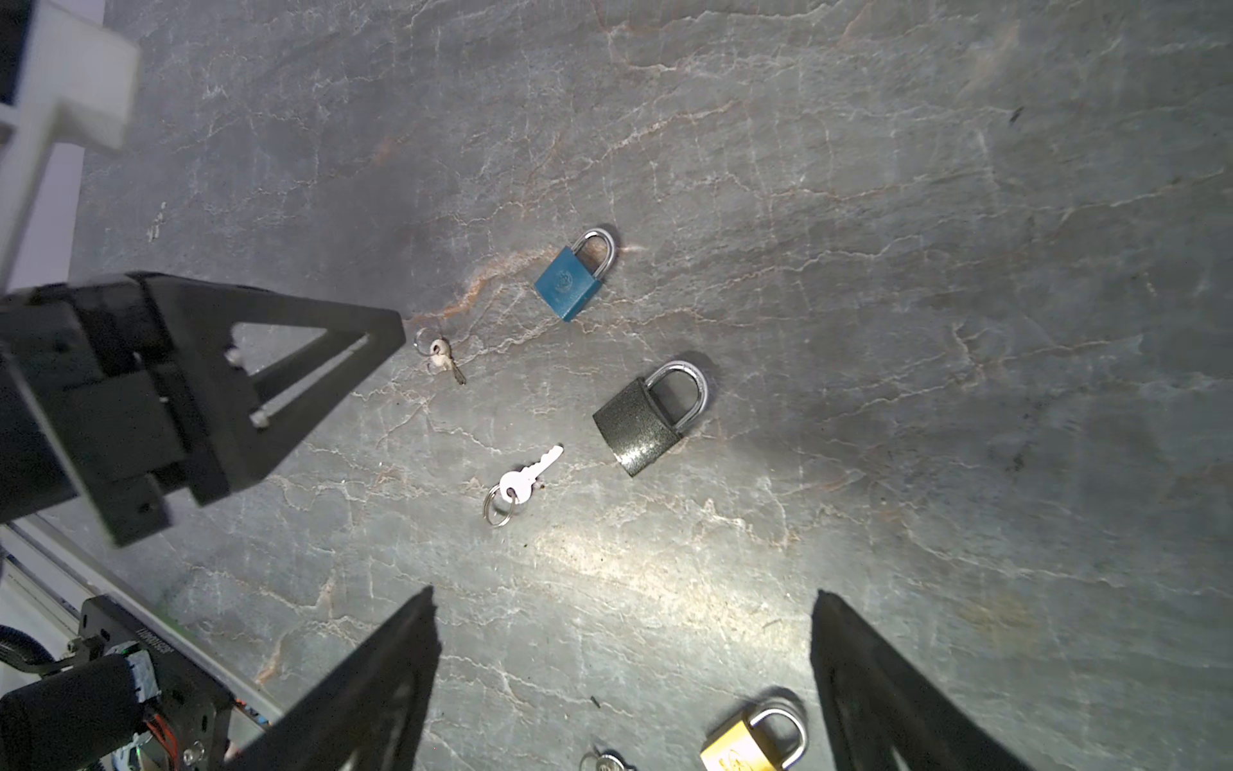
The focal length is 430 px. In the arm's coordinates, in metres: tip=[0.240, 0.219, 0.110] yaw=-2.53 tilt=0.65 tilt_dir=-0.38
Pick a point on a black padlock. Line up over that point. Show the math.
Black padlock: pixel (650, 416)
Going straight down, the gripper lands at: (707, 511)
Gap right in the picture ≈ -0.022 m
Gap up in the picture ≈ 0.039 m
Picture right, in the arm's axes = (cos(yaw), sin(yaw)) = (cos(-2.53), sin(-2.53)) = (-0.819, -0.574)
Picture up, in the arm's axes = (-sin(yaw), cos(yaw)) = (0.574, -0.819)
Move = gap right × picture right + gap up × picture up = -0.022 × (-0.819, -0.574) + 0.039 × (0.574, -0.819) = (0.040, -0.019) m
Goal = tip + move = (0.240, 0.219) + (0.040, -0.019) = (0.280, 0.200) m
Distance to move = √(0.040² + (-0.019)²) = 0.044 m
Lined up to begin with (within 0.02 m)? 0.044 ≥ 0.02, so no
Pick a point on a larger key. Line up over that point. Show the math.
Larger key: pixel (524, 483)
Going straight down, the gripper lands at: (707, 511)
Gap right in the picture ≈ -0.091 m
Gap up in the picture ≈ 0.005 m
Picture right, in the arm's axes = (cos(yaw), sin(yaw)) = (cos(-2.53), sin(-2.53)) = (-0.819, -0.574)
Picture up, in the arm's axes = (-sin(yaw), cos(yaw)) = (0.574, -0.819)
Move = gap right × picture right + gap up × picture up = -0.091 × (-0.819, -0.574) + 0.005 × (0.574, -0.819) = (0.077, 0.048) m
Goal = tip + move = (0.240, 0.219) + (0.077, 0.048) = (0.317, 0.267) m
Distance to move = √(0.077² + 0.048²) = 0.091 m
Lined up to begin with (within 0.02 m)? 0.091 ≥ 0.02, so no
